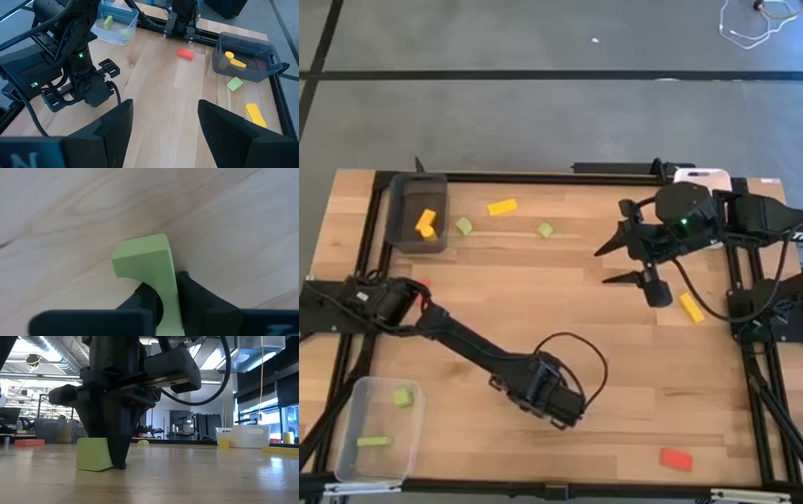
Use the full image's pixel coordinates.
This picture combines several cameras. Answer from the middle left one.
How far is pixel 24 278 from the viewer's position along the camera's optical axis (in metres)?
0.103

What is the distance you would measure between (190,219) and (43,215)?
0.288 feet

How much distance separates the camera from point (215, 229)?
93mm

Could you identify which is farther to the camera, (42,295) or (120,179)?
(42,295)

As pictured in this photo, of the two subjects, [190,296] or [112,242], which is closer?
[190,296]

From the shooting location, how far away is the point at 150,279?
0.249 ft

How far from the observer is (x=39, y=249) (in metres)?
0.097

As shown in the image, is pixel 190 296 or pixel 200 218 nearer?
pixel 190 296

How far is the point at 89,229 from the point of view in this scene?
0.092 meters

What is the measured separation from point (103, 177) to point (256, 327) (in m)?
0.092

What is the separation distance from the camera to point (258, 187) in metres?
0.085

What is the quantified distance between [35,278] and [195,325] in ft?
0.350

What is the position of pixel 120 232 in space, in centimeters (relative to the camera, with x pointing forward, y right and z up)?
(9.3, -1.8, 1.3)

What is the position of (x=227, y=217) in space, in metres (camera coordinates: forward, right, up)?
(0.091, 0.046, 0.022)

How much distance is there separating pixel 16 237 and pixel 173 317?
10.7 cm

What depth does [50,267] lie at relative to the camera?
0.101 m

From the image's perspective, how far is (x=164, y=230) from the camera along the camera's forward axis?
9.3 cm

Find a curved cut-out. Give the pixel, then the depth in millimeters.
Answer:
(164, 275), 75 millimeters
